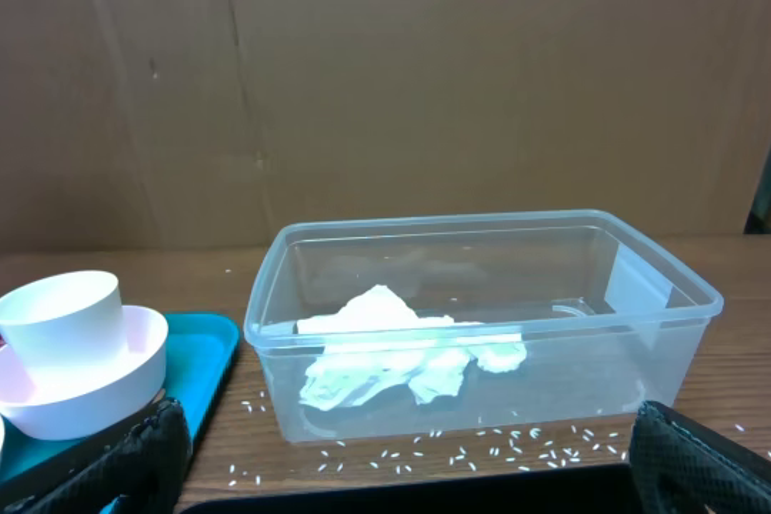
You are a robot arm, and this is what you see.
Query: Which side of centre, right or left, is the only one the cup is absent from?
A: right
B: left
Result: A
Query: Splitting the photo down the middle, which half would be safe to throw away if the cup is needed, right or left?
A: right
B: left
Result: A
